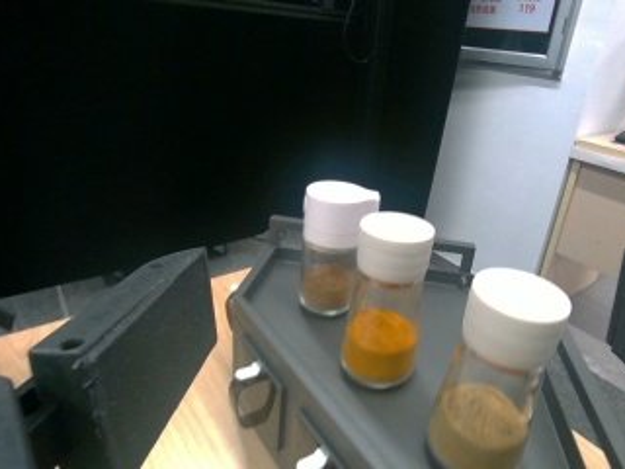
Question: Would turning the camera right reduce the error in centring the white lid at (520, 333)?
Answer: yes

Question: If the image were flipped only top to bottom, which side of the broad white cap at (397, 233) would the white lid at (520, 333) be on, left or right?
Answer: right

Question: Which is safer from a crop that removes the bottom part of the photo, the white lid at (520, 333) or the broad white cap at (397, 233)?
Answer: the broad white cap

